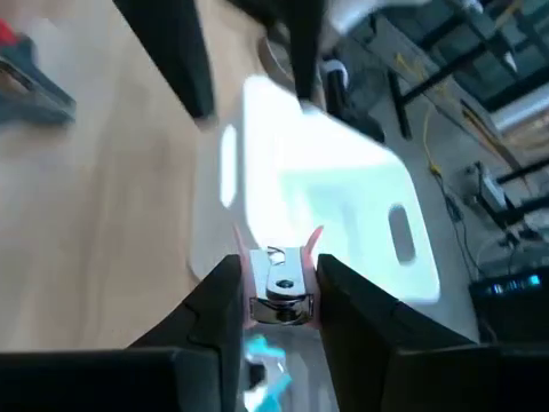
farther from camera: the point at column 522, row 316 or the point at column 376, row 38? Return JSON.

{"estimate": "point at column 376, row 38"}

What's the difference between how far the point at column 416, row 270 is and how far the point at column 80, row 93 is from the camera? In metres, please. Return JSON.

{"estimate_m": 0.07}

depth of the point at column 466, row 243
In metres, please. Return JSON.

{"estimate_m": 2.86}

Kindly provide the distance between the point at column 466, row 243 and the point at column 420, row 160. In metres, please. Return JSON.

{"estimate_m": 0.70}

Estimate the camera's range to the point at column 420, row 160. In metres, please. Return JSON.

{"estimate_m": 2.90}

